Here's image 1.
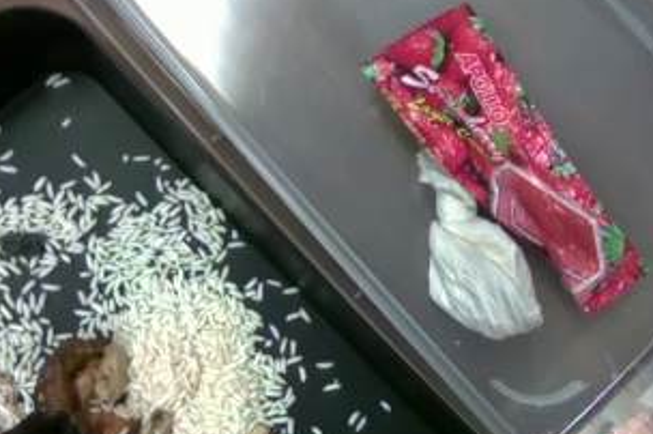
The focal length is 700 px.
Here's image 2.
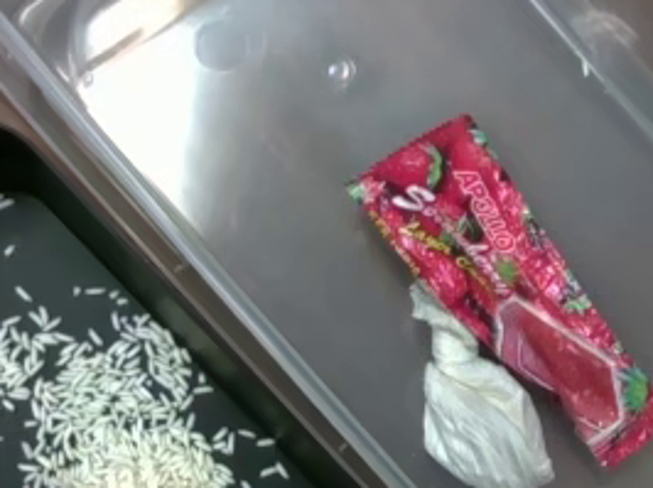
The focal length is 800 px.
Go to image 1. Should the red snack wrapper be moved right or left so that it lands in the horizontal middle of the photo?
Left
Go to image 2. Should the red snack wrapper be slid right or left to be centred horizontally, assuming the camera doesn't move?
Left
